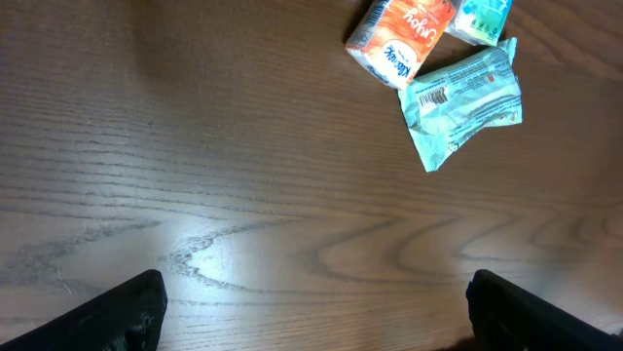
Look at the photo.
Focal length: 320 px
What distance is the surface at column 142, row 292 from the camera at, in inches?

Roughly 3.3 inches.

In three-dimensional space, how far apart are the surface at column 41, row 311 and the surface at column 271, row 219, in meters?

Roughly 0.170 meters.

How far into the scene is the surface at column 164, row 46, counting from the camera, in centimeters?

Roughly 19.4 centimeters.

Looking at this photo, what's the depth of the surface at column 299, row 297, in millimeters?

Roughly 303 millimeters.

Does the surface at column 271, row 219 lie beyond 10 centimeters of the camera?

Yes.

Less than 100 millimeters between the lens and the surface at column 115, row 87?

No.

